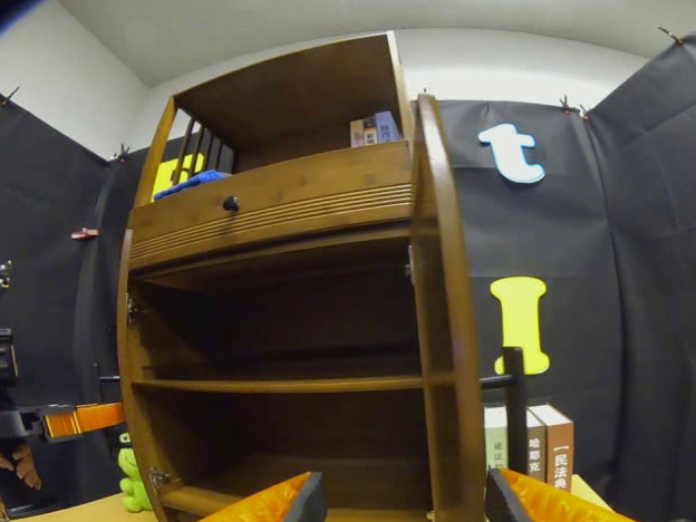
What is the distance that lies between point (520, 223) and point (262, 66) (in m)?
0.85

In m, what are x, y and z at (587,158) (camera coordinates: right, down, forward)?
(0.765, -0.423, 0.946)

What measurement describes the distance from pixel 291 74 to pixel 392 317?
0.72 meters

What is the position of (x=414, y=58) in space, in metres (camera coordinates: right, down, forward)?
(0.273, -1.149, 1.471)

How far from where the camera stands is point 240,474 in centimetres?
63.0

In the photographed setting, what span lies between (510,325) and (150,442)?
3.007ft

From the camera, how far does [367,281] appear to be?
793 mm

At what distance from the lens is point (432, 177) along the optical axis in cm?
18.2

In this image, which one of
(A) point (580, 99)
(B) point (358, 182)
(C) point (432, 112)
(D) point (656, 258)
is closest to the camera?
(C) point (432, 112)

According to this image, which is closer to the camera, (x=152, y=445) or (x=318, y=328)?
(x=152, y=445)

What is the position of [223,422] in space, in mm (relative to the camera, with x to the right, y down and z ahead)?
(-320, 430, 752)

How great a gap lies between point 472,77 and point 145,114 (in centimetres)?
187.4

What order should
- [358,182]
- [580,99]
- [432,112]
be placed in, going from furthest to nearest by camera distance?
[580,99], [358,182], [432,112]

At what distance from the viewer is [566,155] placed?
0.97 m

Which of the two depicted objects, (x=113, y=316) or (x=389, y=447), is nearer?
(x=389, y=447)

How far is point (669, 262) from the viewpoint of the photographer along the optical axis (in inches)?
24.35

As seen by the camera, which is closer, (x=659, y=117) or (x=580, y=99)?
(x=659, y=117)

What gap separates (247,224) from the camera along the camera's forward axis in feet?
1.77

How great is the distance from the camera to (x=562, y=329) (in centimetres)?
82.9

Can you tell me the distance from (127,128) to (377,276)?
6.613 ft

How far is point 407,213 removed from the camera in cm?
46.8

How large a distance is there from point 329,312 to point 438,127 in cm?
64.5

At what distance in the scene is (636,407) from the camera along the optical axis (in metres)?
0.65
